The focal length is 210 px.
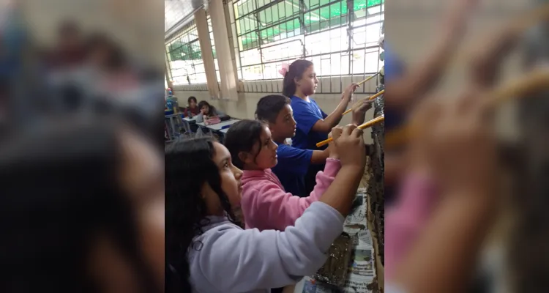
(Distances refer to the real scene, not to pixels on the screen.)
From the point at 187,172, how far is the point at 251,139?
0.19 m

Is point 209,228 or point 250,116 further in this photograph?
point 250,116

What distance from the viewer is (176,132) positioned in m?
0.32

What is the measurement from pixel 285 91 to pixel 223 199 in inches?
16.3

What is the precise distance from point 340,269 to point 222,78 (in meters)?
0.57

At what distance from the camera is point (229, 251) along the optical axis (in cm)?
32

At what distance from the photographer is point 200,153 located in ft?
1.21

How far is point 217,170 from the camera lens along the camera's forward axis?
0.39 m

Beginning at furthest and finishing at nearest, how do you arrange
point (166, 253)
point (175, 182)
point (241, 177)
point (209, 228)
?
point (241, 177) → point (209, 228) → point (175, 182) → point (166, 253)

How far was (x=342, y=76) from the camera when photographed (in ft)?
2.60

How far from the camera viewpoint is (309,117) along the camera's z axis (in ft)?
2.24

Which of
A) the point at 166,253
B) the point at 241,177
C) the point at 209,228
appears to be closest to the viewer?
the point at 166,253

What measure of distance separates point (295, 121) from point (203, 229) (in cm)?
41

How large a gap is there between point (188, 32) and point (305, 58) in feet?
1.31

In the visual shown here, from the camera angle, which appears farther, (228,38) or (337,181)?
(228,38)

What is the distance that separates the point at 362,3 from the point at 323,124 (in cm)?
39

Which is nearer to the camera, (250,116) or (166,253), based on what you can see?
(166,253)

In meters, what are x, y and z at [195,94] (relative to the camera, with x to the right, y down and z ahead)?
(-0.16, -0.11, 0.44)

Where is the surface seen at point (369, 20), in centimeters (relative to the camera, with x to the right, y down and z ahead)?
(28, -37, 64)

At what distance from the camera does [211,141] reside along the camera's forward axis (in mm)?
407

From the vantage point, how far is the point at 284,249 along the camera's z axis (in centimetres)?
31

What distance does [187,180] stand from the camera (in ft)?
1.11

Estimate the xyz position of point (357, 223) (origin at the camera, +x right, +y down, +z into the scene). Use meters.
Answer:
(0.24, 0.22, 0.60)
